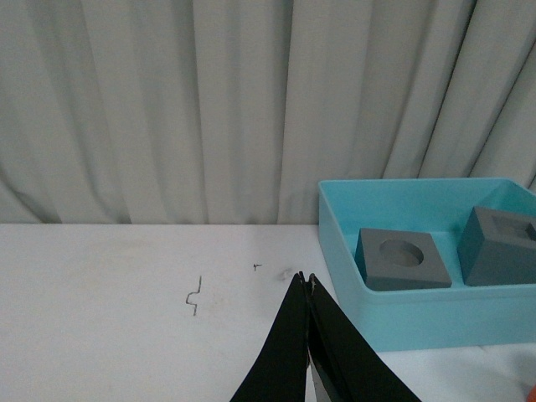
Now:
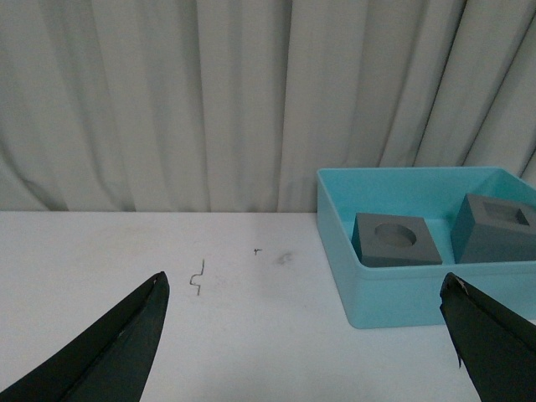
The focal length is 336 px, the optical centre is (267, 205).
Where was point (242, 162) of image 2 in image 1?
[241, 174]
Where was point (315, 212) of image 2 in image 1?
[316, 224]
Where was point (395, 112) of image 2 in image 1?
[400, 122]
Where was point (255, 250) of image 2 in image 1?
[255, 266]
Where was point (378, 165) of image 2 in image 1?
[382, 176]
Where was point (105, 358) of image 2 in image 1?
on the gripper
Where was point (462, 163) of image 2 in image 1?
[469, 174]
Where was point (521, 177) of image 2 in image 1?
[529, 188]
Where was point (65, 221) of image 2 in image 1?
[58, 234]
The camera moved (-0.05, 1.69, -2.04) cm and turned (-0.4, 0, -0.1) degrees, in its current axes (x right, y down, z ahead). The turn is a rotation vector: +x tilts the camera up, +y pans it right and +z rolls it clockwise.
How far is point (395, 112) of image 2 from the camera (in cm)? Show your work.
Same point in image 1: (400, 122)
Lens distortion: small
Corrected for the turn = (400, 122) rotated by (0.4, 0, 0.1) degrees = (400, 120)
Parallax in y = 120 - 112 = 8 px, too small to triangulate
Depth by eye: about 50.1 cm
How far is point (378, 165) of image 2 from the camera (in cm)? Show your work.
Same point in image 1: (382, 176)
Lens distortion: small
Corrected for the turn = (382, 176) rotated by (0.4, 0, 0.1) degrees = (382, 174)
Parallax in y = 174 - 165 = 9 px, too small to triangulate
Depth by eye: about 56.1 cm
